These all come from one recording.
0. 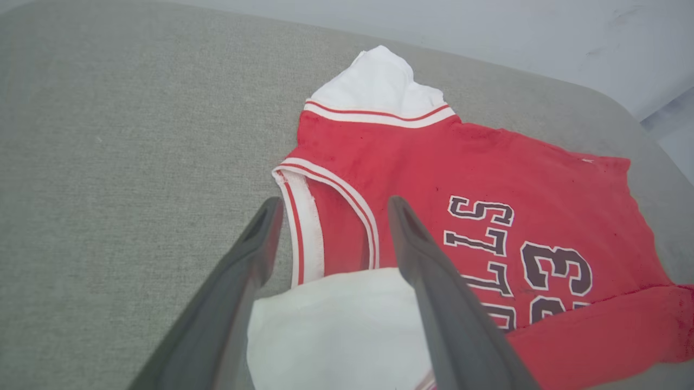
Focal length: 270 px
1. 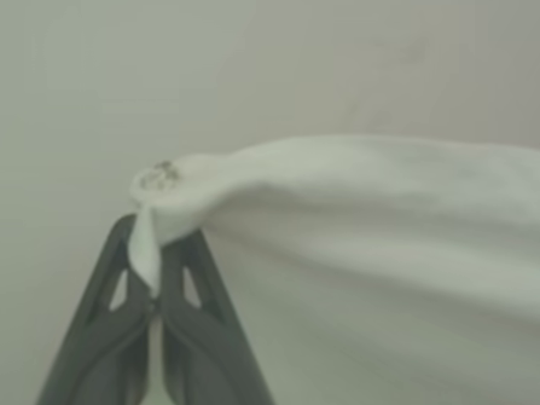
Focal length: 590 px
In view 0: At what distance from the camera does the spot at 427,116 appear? About 0.291 m.
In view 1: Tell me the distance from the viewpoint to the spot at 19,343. About 0.292 m.
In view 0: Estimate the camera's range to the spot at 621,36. About 0.611 m.
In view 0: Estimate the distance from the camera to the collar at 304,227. About 0.203 m.
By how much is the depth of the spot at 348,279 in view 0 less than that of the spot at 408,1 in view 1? 0.121 m.
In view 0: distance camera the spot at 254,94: About 0.271 m.
